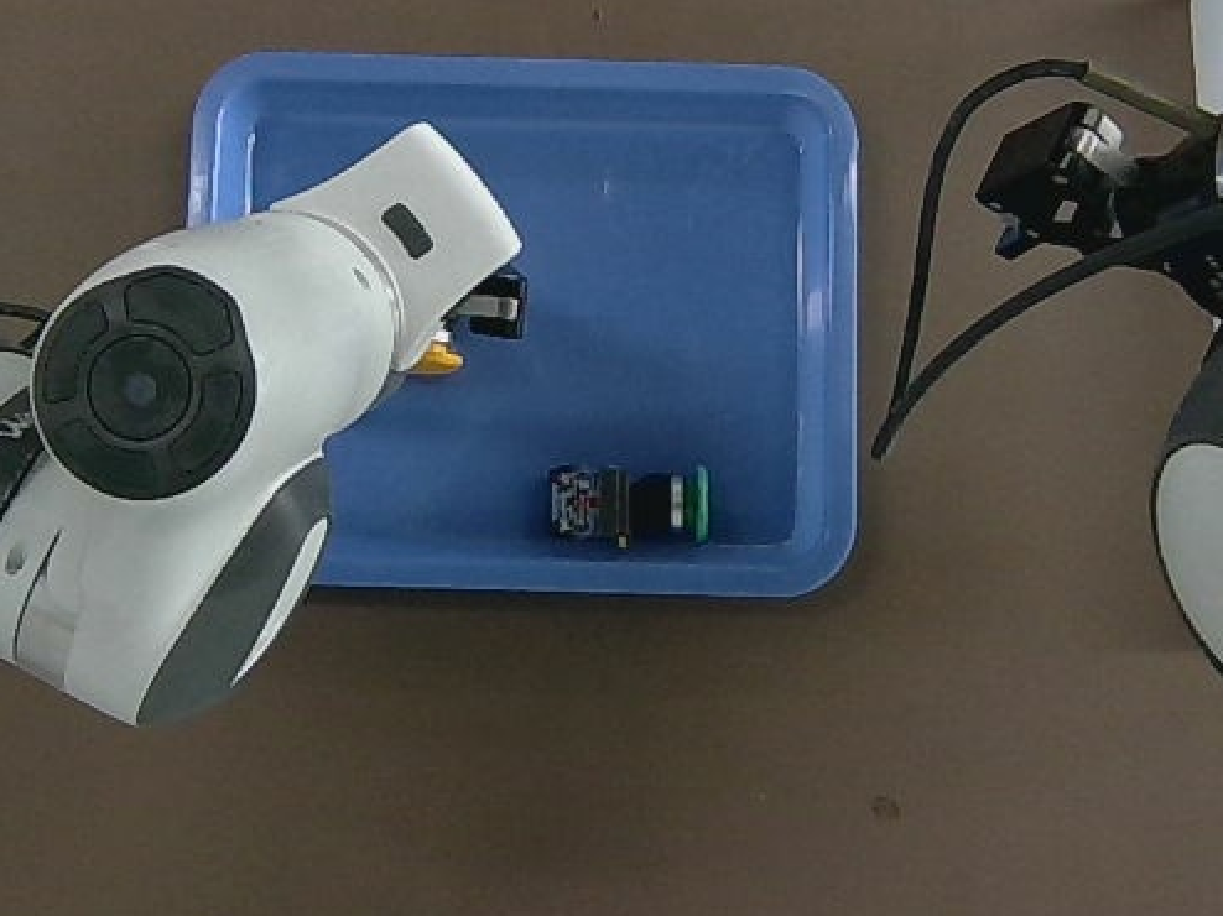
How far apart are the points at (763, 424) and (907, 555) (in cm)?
9.9
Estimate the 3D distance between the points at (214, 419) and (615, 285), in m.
0.393
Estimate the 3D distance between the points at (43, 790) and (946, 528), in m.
0.475
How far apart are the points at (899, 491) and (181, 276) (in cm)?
45.9
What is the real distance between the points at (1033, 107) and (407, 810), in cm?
48.7
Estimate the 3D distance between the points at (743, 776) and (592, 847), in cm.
8.4
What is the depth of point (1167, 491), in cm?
39.0
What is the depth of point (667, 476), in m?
0.845
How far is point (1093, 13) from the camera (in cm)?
90.5
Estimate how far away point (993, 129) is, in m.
0.895
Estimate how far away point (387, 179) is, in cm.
65.0
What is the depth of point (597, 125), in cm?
89.0
